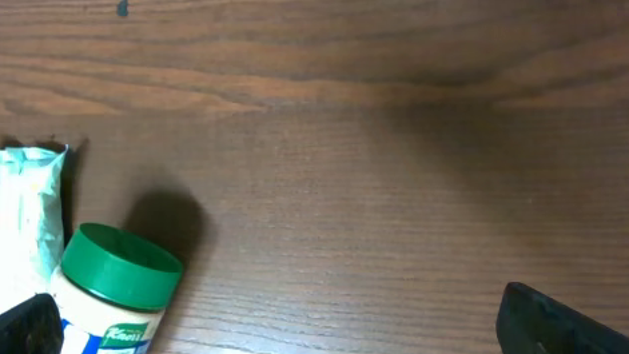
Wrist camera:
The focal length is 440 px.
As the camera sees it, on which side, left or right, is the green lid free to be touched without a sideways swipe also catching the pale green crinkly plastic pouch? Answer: right
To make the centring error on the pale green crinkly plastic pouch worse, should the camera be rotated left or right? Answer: right
